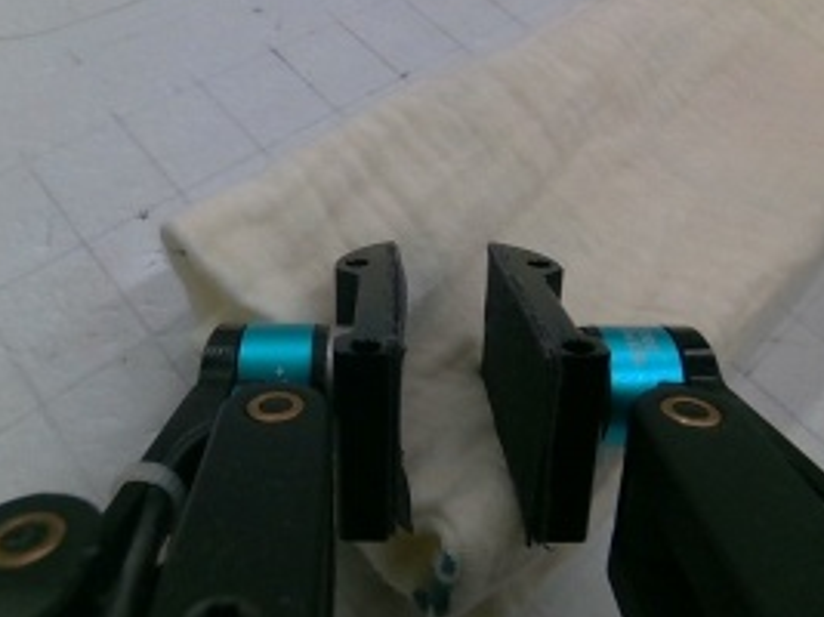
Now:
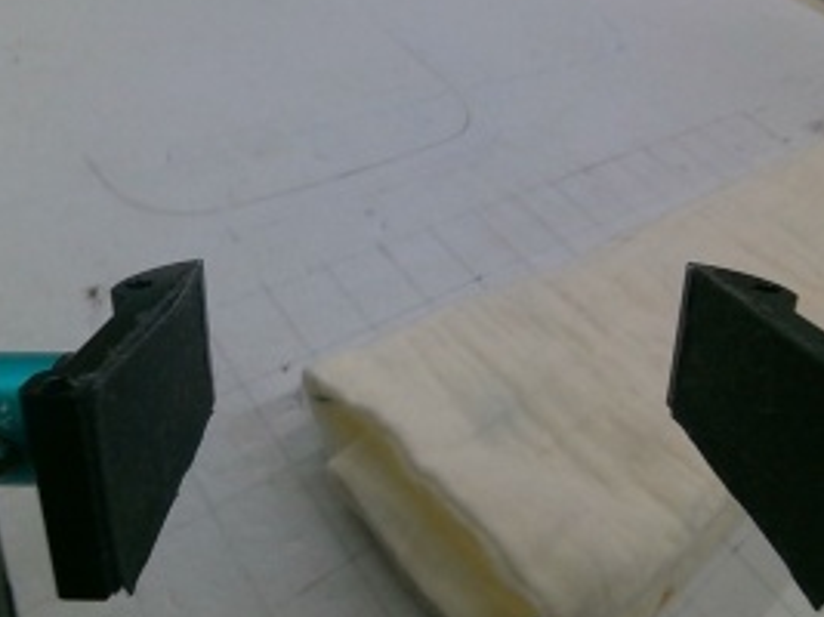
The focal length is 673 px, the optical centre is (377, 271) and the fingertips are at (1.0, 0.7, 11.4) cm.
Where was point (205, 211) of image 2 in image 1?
[36, 32]
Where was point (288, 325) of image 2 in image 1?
[148, 161]
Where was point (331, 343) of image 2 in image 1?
[206, 178]
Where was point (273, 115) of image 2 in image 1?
out of view
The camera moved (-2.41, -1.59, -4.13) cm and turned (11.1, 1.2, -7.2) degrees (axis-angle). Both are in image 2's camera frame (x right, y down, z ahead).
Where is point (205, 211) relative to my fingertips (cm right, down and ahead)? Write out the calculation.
Match in image 1: (36, 32)
Lens distortion: small
Without the rotation = (36, 32) rotated by (-11.1, -1.2, 7.2) degrees = (60, 130)
Disparity in x = 60 - 205 = -145 px
Pixels from centre = 60 - 377 = -317 px
Depth = (focal length * move right - pixels from centre * move ahead) / disparity = (673 * (-2.41) - (-317) * (-4.13)) / (-145) = (-1621.93 - 1309.21) / (-145) = -2931.14 / (-145) = 20.2 cm
Right of the camera = (x - centre x) * depth / focal length = (205 - 377) * 20.2 / 673 = -5.2 cm
Down from the camera = (y - centre y) * depth / focal length = (211 - 271) * 20.2 / 673 = -1.8 cm
Offset = (right, down, depth) - fingertips = (-5.2, -1.8, 20.2) - (1.0, 0.7, 11.4) = (-6.2, -2.5, 8.8) cm
Would the fingertips close on that exact spot? no
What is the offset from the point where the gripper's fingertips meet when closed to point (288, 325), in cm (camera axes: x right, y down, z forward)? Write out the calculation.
Match in image 1: (148, 161)
Lens distortion: small
Without the rotation = (148, 161) rotated by (-11.1, -1.2, 7.2) degrees = (143, 263)
Disparity in x = 143 - 288 = -145 px
Pixels from centre = 143 - 377 = -234 px
Depth = (focal length * move right - pixels from centre * move ahead) / disparity = (673 * (-2.41) - (-234) * (-4.13)) / (-145) = (-1621.93 - 966.42) / (-145) = -2588.35 / (-145) = 17.9 cm
Right of the camera = (x - centre x) * depth / focal length = (288 - 377) * 17.9 / 673 = -2.4 cm
Down from the camera = (y - centre y) * depth / focal length = (325 - 271) * 17.9 / 673 = 1.4 cm
Offset = (right, down, depth) - fingertips = (-2.4, 1.4, 17.9) - (1.0, 0.7, 11.4) = (-3.4, 0.7, 6.5) cm
Would the fingertips close on that exact spot? no
